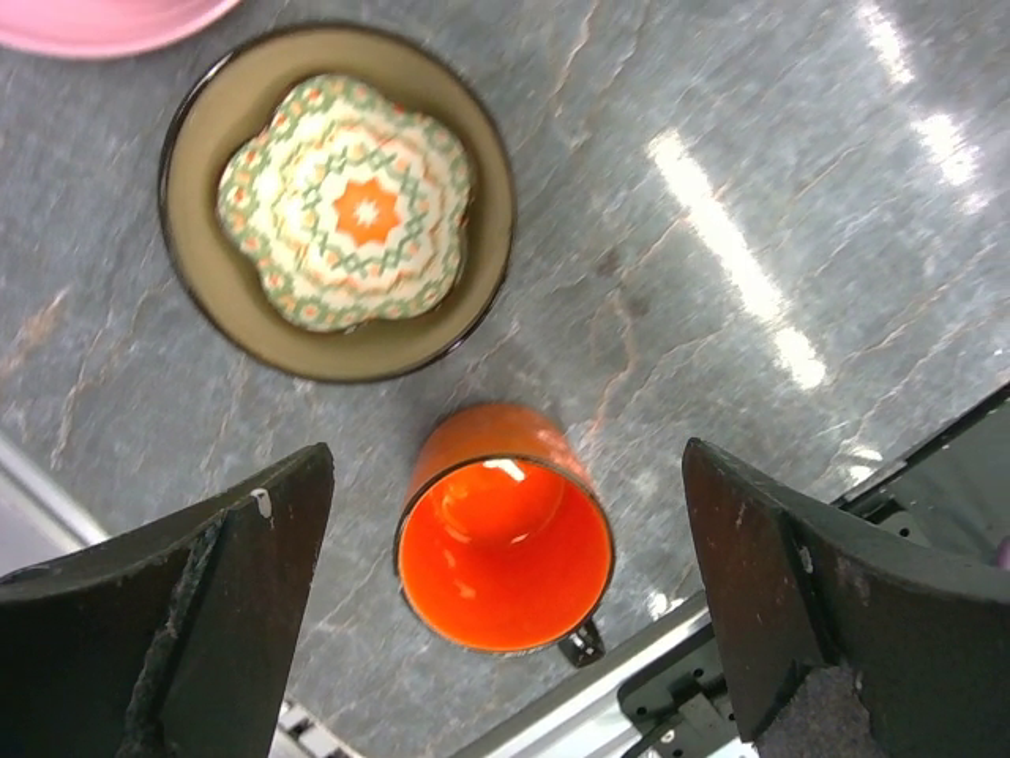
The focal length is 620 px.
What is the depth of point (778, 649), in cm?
9.5
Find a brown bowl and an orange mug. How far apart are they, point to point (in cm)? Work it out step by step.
Brown bowl: at (237, 95), depth ≈ 22.2 cm
Orange mug: at (502, 536), depth ≈ 32.4 cm
Offset across the image ≈ 20.7 cm
Depth offset = 32.4 − 22.2 = 10.2 cm
Total distance = √(offset across the image² + depth offset²) = √(20.7² + 10.2²) = 23.1 cm
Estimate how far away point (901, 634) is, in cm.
6.5
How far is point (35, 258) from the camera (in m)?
0.281
